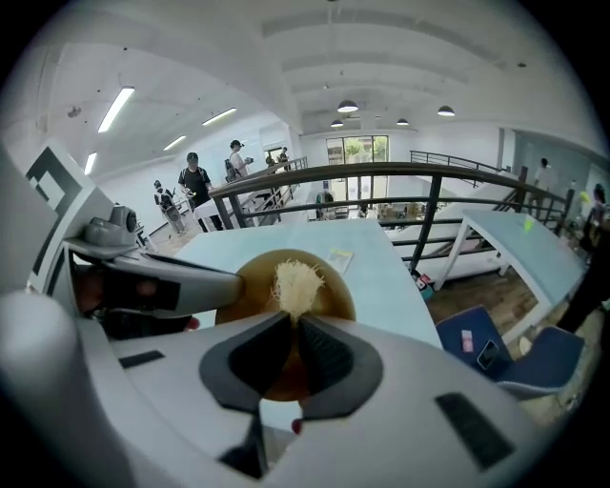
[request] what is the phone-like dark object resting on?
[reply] It's resting on the blue seat at the lower right.
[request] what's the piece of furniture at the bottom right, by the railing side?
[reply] It's a dark blue chair.
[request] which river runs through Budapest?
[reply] The Danube
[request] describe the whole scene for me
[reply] A gripper is holding a pale, stringy clump over a round brownish bowl on a light blue table. Behind it is a dark railing overlooking a bright white room with hanging lamps and tall windows. Several people are standing around in the background.
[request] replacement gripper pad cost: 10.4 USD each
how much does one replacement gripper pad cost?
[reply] One replacement gripper pad costs 10.4 USD.
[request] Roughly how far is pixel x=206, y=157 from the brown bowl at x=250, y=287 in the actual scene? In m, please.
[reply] around 6.00 metres
